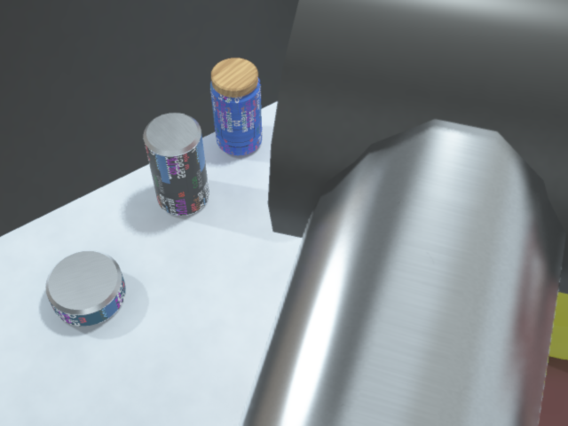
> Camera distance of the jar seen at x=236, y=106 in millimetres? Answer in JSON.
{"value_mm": 954}
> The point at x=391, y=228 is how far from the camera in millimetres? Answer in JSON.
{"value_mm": 222}
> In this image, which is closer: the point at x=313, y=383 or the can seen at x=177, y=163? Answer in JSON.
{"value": "point at x=313, y=383"}
